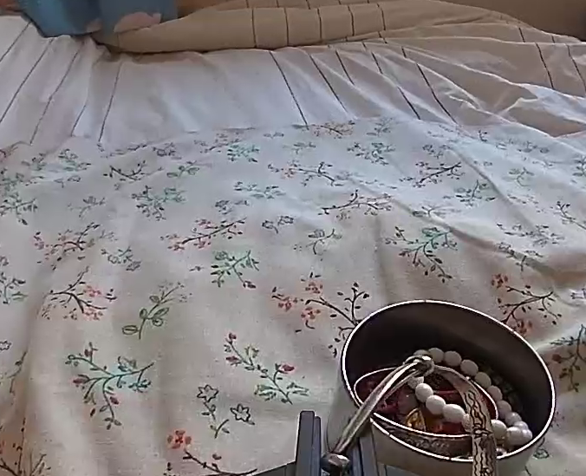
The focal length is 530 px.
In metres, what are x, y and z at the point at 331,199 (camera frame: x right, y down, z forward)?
(0.030, -0.030, 0.424)

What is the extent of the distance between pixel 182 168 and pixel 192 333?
0.742 ft

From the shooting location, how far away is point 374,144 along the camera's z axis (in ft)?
1.765

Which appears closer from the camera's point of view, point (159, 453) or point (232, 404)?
point (159, 453)

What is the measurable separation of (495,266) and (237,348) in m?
0.168

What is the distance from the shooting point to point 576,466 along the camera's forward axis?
0.213m

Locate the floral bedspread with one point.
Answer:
[25,336]

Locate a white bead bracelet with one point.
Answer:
(459,393)

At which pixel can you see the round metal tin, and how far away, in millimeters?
[537, 381], 225 millimeters

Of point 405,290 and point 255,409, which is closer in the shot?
point 255,409

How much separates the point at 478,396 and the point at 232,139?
1.344 feet

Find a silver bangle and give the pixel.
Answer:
(480, 467)

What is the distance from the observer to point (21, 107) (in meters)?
0.612

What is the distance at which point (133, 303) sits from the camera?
0.307 m

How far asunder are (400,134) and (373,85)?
0.601ft

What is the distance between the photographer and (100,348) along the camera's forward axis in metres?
0.273

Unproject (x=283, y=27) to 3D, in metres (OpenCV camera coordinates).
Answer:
(-0.020, -0.352, 0.843)

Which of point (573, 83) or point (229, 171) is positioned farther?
point (573, 83)

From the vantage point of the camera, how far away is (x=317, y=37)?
84.9cm

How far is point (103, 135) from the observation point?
1.952ft

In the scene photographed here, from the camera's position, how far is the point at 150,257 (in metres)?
0.349
